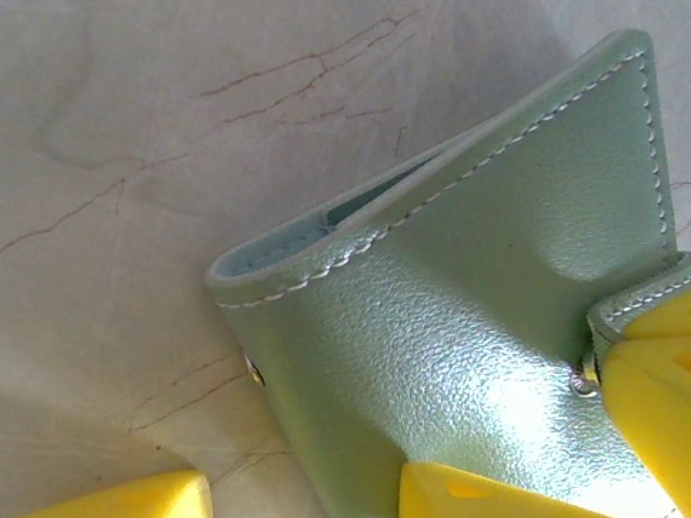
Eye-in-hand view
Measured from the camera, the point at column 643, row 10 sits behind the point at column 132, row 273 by 3.5 cm.
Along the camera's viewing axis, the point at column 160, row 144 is 7.1 cm out.
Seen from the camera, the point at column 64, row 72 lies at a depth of 6.4 cm.
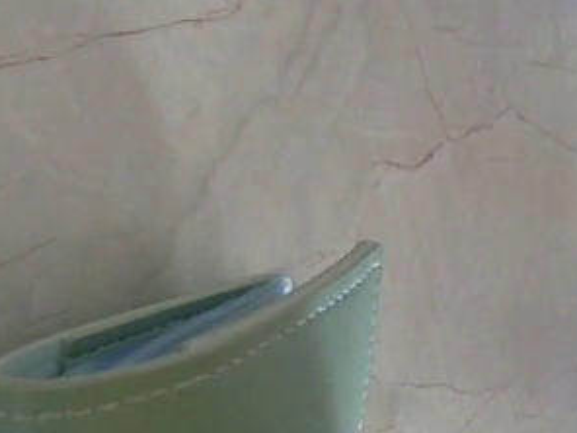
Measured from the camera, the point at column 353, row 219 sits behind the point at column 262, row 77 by 2.5 cm.
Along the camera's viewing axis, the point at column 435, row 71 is 19.9 cm out.
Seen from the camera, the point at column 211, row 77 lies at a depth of 14.1 cm.
